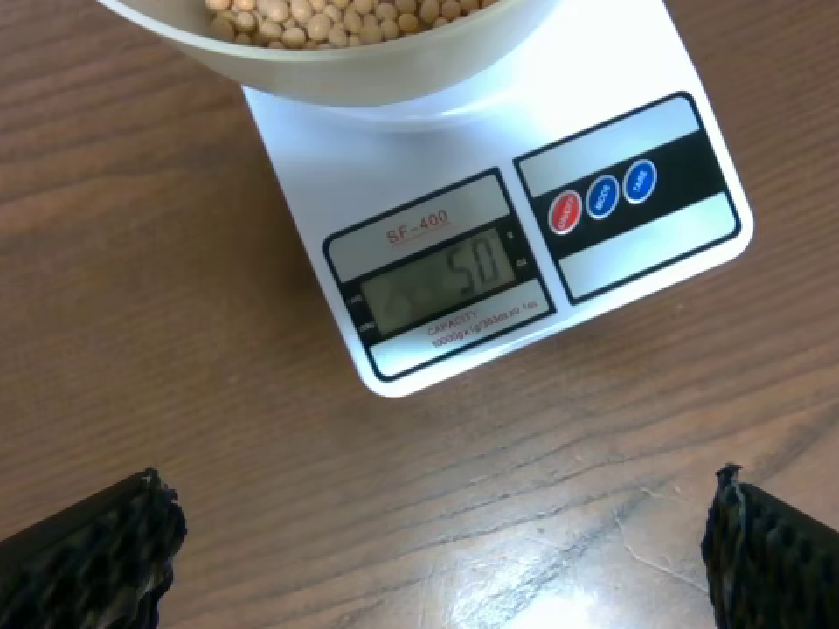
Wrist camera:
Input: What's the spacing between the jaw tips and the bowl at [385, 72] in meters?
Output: About 0.097 metres.
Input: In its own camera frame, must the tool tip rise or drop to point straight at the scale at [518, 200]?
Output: Up.
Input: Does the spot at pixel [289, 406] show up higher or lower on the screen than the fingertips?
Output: Higher.
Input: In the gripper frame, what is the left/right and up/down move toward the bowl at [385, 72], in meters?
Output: 0.013 metres to the left and 0.065 metres up.
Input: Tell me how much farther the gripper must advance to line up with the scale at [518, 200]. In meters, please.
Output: About 0.125 metres.
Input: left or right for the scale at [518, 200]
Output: Right.
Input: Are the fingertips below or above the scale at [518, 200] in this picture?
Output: Below.
